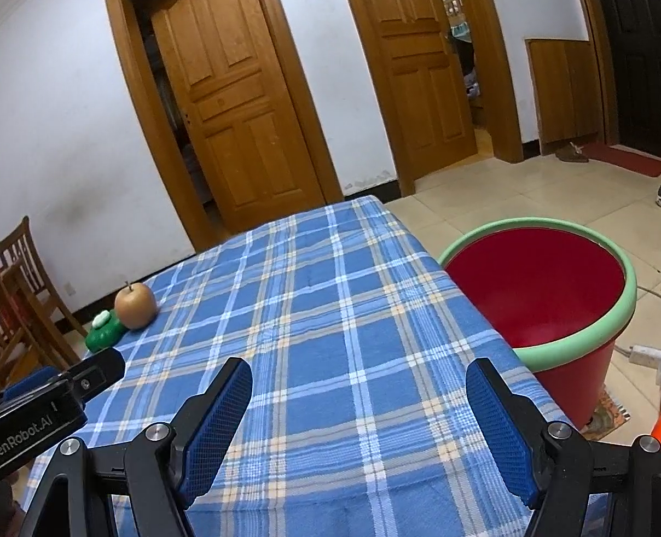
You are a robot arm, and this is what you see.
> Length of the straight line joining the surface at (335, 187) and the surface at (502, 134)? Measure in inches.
Approximately 51.3 in.
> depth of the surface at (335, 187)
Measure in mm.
Approximately 2004 mm.
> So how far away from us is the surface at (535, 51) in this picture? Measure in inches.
Approximately 65.4 in.
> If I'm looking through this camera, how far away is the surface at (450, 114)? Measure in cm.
Approximately 225.1 cm.
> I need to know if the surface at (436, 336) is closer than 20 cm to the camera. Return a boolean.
False
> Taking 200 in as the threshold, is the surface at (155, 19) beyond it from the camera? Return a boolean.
False
